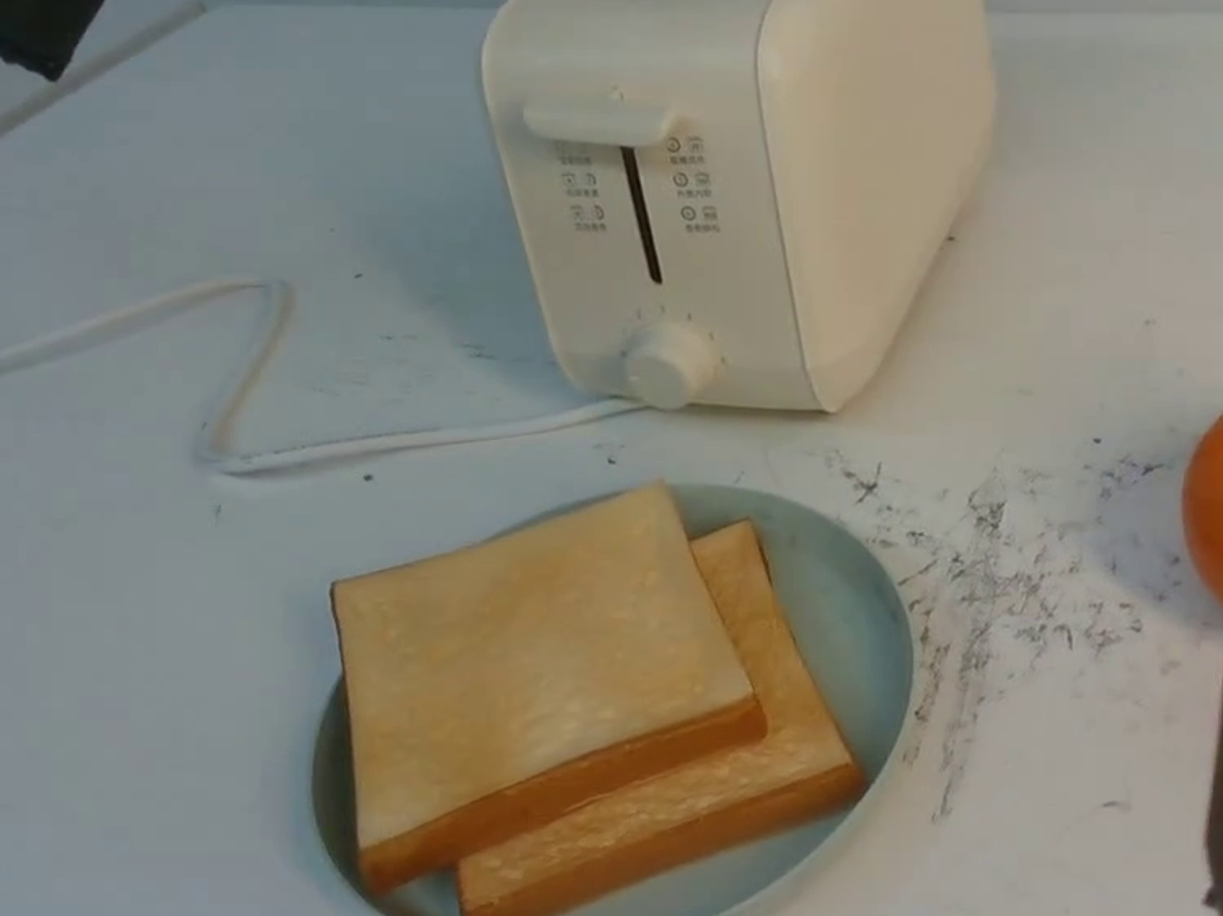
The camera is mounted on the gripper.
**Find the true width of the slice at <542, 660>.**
roughly 0.114 m

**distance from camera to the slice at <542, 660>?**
roughly 0.448 m

